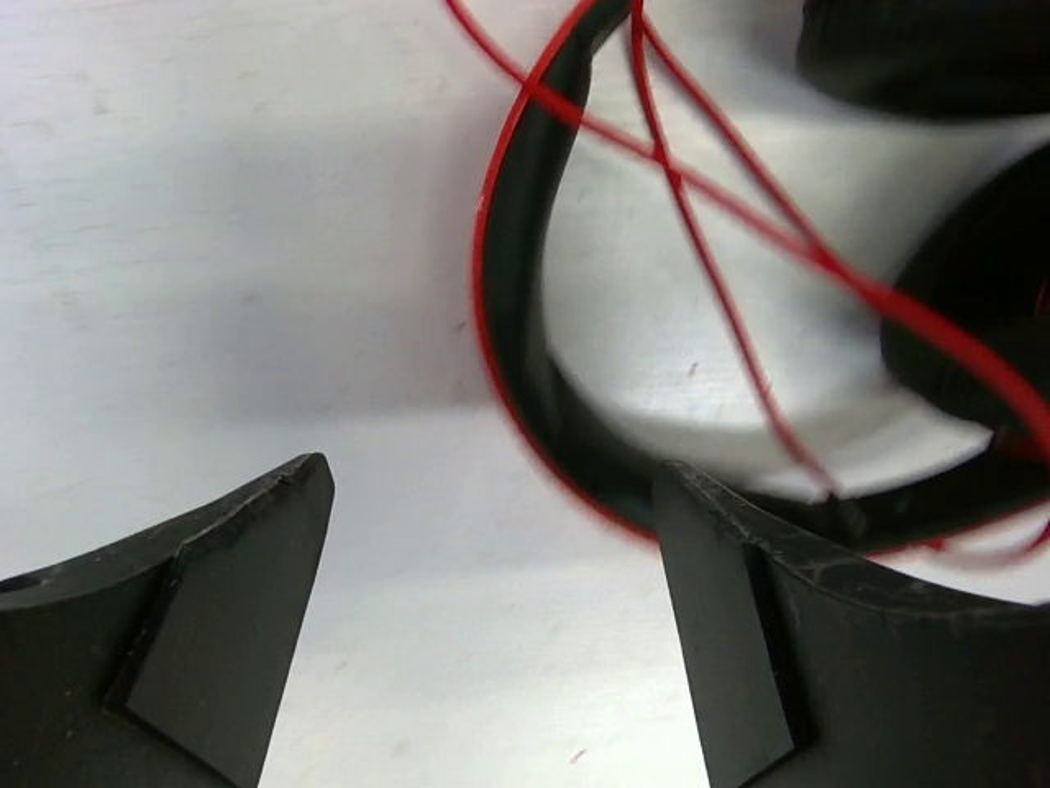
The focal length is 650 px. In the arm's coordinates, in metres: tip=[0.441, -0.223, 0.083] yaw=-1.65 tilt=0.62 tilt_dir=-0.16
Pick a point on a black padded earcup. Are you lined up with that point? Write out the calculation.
Black padded earcup: pixel (909, 66)
Spot straight below the gripper: (487, 404)
Offset right in the image ~ 0.104 m
Offset up in the image ~ 0.093 m
Image right, in the arm's axes = (cos(yaw), sin(yaw)) = (cos(-1.65), sin(-1.65)) = (-0.079, -0.997)
Image up, in the arm's axes = (-sin(yaw), cos(yaw)) = (0.997, -0.079)
Move = offset right * image right + offset up * image up = 0.104 * (-0.079, -0.997) + 0.093 * (0.997, -0.079) = (0.085, -0.111) m
Target = tip + move = (0.441, -0.223) + (0.085, -0.111) = (0.526, -0.334) m
Distance to move = sqrt(0.085**2 + (-0.111)**2) = 0.140 m
Lined up (within 0.02 m)? 0.140 >= 0.02, so no
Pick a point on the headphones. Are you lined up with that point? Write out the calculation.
Headphones: pixel (978, 271)
Spot straight below the gripper: (487, 404)
Offset right in the image ~ 0.137 m
Offset up in the image ~ 0.043 m
Image right, in the arm's axes = (cos(yaw), sin(yaw)) = (cos(-1.65), sin(-1.65)) = (-0.079, -0.997)
Image up, in the arm's axes = (-sin(yaw), cos(yaw)) = (0.997, -0.079)
Move = offset right * image right + offset up * image up = 0.137 * (-0.079, -0.997) + 0.043 * (0.997, -0.079) = (0.032, -0.140) m
Target = tip + move = (0.441, -0.223) + (0.032, -0.140) = (0.473, -0.363) m
Distance to move = sqrt(0.032**2 + (-0.140)**2) = 0.144 m
Lined up (within 0.02 m)? 0.144 >= 0.02, so no
